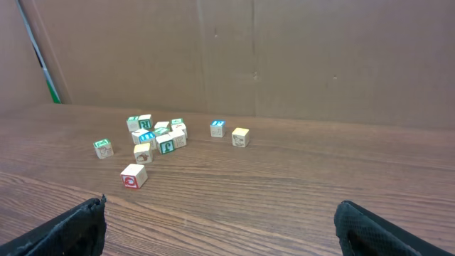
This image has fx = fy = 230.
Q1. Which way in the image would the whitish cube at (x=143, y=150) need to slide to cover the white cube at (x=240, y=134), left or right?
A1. right

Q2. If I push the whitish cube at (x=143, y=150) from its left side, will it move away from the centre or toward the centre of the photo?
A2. toward the centre

